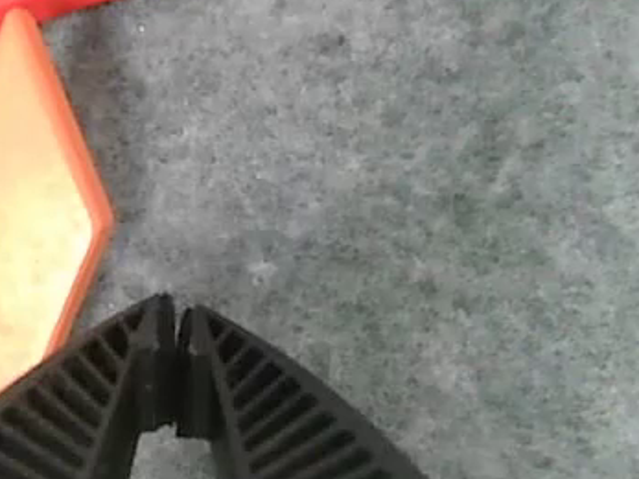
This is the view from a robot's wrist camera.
<question>Estimate the camera's range to the orange parallelogram at (8, 221). Give it in cm. No need to be exact.</question>
<answer>12 centimetres</answer>
<question>Let me know whether the surface at (282, 467) is farther from the camera than 5.2 centimetres.</question>
<answer>Yes</answer>
<question>Tell me how far into the scene the surface at (21, 233) sits, measured from the camera. Give it in cm. No need to be exact.</question>
<answer>12 centimetres</answer>
<question>Estimate the true distance between the surface at (290, 142) and the orange parallelogram at (8, 221). Give it in cm. No need to be exact.</question>
<answer>5 centimetres</answer>
<question>So how far away from us is the surface at (407, 201) in this picture? Give it in cm. No need to be exact.</question>
<answer>14 centimetres</answer>
<question>Q: distance between the surface at (282, 467) and the surface at (21, 233)? Give it in cm. No need to be exact.</question>
<answer>5 centimetres</answer>
<question>How far from the camera would you say the surface at (190, 242) is? Give it in cm. No need to be exact.</question>
<answer>14 centimetres</answer>
